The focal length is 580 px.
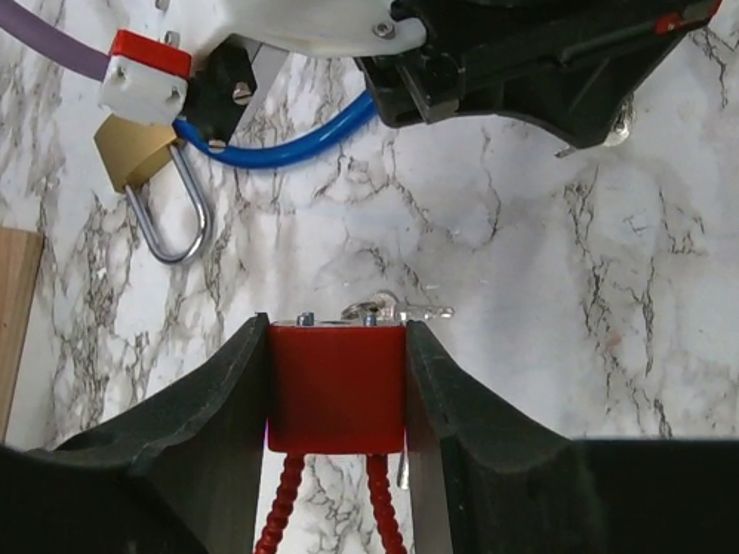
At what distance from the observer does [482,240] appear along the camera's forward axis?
27.1 centimetres

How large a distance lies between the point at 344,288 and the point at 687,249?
0.157m

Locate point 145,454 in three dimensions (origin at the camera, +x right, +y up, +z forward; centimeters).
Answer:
(-2.4, -1.9, 6.3)

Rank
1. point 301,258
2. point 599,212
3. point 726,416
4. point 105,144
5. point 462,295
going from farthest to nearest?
point 105,144, point 301,258, point 462,295, point 599,212, point 726,416

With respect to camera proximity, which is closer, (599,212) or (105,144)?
(599,212)

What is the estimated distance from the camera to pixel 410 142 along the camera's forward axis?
291mm

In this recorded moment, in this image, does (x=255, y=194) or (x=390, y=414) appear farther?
(x=255, y=194)

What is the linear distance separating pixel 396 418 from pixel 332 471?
0.171 m

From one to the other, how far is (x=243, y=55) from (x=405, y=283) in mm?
156

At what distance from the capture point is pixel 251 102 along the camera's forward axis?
16.3 centimetres

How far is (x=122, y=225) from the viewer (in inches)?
14.65

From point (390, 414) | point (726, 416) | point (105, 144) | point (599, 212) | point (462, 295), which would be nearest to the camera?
point (390, 414)

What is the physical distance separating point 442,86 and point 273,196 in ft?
0.627

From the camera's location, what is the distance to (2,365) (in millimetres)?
396

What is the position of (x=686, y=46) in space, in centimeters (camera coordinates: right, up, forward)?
(13.4, 9.7, 24.2)

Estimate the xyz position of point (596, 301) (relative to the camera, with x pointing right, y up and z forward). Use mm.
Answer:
(97, -10, 248)

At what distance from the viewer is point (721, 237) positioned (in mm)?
230

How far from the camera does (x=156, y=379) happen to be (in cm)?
34.7

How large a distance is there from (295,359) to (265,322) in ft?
0.041

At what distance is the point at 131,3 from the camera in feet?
1.283

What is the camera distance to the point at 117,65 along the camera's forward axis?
0.458 ft

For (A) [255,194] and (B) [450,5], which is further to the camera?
(A) [255,194]
